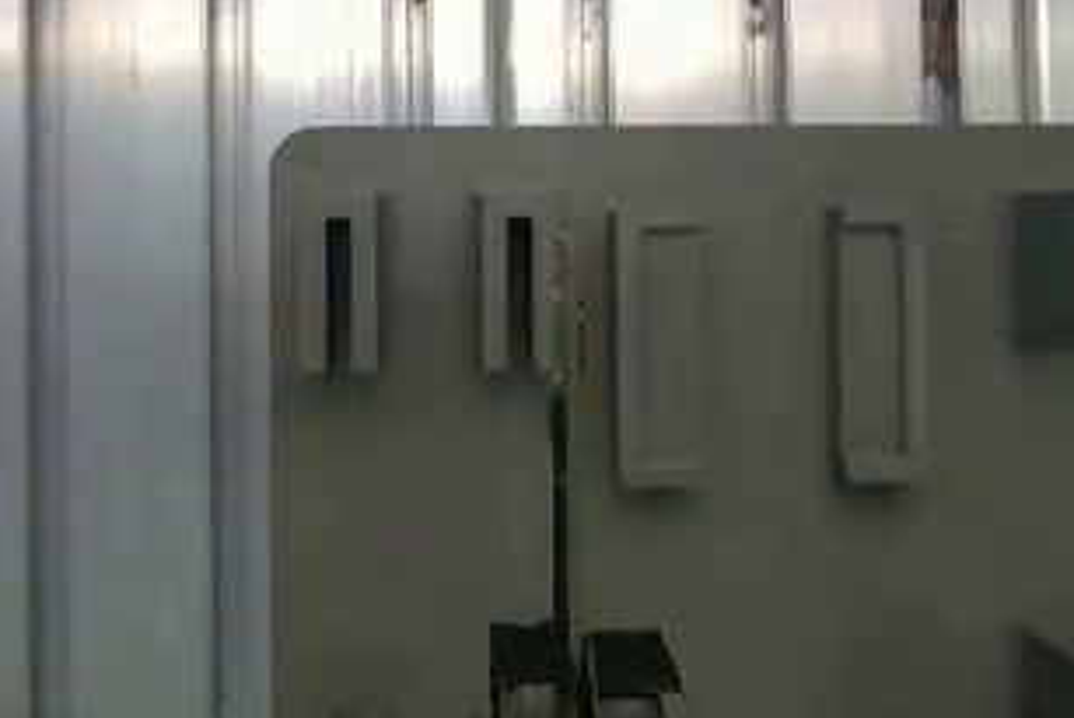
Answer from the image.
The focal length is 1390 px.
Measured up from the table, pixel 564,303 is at 2 centimetres.
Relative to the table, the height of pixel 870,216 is 2 centimetres.
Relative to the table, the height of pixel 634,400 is 2 centimetres.
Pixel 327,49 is 0 centimetres above the table.
